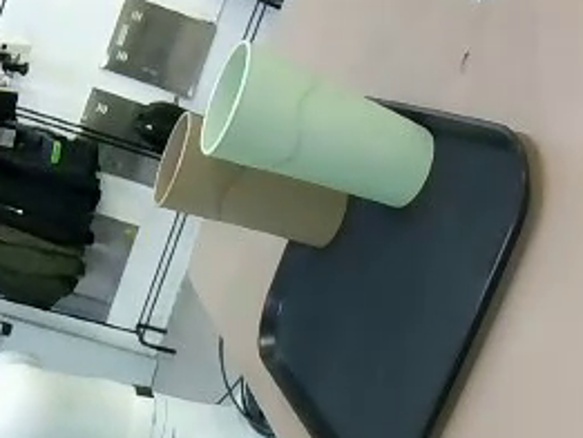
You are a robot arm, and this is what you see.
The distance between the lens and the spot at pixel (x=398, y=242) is 24 in.
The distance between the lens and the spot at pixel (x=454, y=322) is 20 in.
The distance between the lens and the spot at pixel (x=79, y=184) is 159 in.
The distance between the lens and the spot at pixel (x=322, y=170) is 23 in.
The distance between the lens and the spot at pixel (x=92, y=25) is 163 in.
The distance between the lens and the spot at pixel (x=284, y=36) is 43 in.
